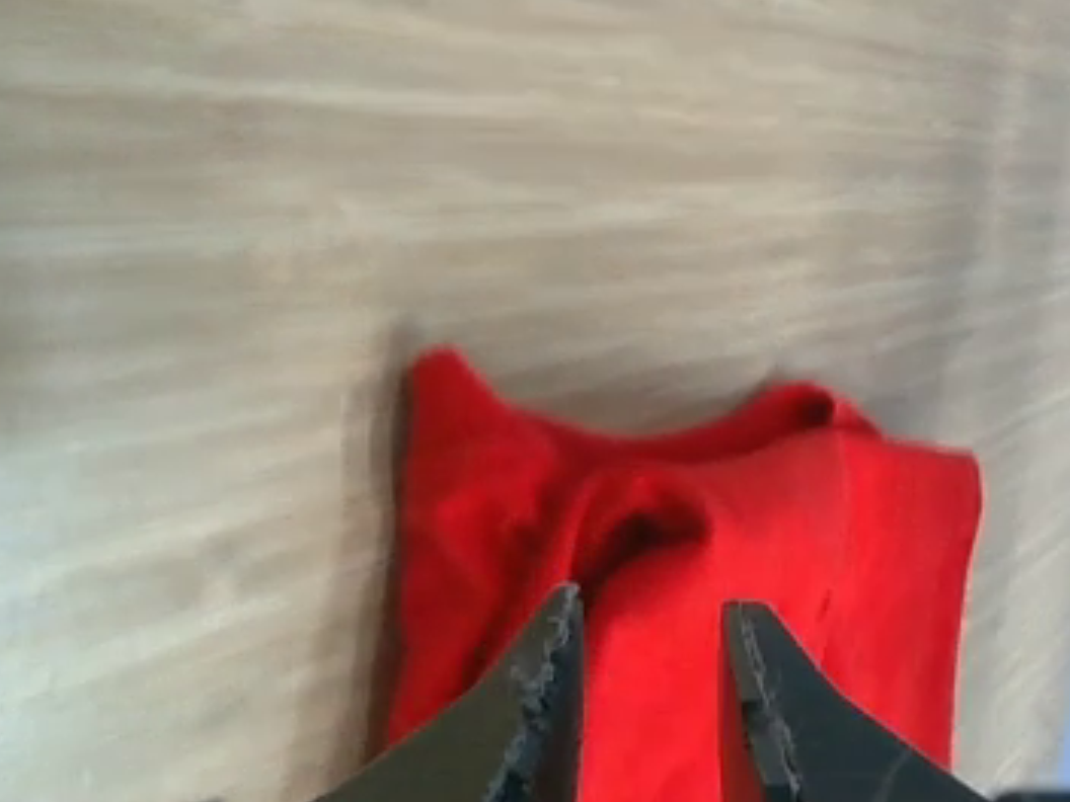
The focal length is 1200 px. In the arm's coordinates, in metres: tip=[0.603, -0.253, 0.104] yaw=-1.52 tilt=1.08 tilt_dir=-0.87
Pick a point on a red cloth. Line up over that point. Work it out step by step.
Red cloth: pixel (785, 505)
Spot straight below the gripper: (245, 485)
Error right in the picture ≈ 0.115 m
Error up in the picture ≈ -0.031 m
Picture right, in the arm's axes = (cos(yaw), sin(yaw)) = (cos(-1.52), sin(-1.52)) = (0.051, -0.999)
Picture up, in the arm's axes = (-sin(yaw), cos(yaw)) = (0.999, 0.051)
Move = error right × picture right + error up × picture up = 0.115 × (0.051, -0.999) + (-0.031) × (0.999, 0.051) = (-0.025, -0.116) m
Target = tip + move = (0.603, -0.253) + (-0.025, -0.116) = (0.578, -0.369) m
Length of the move = √((-0.025)² + (-0.116)²) = 0.119 m
Lined up before the move (within 0.02 m)? 0.119 ≥ 0.02, so no
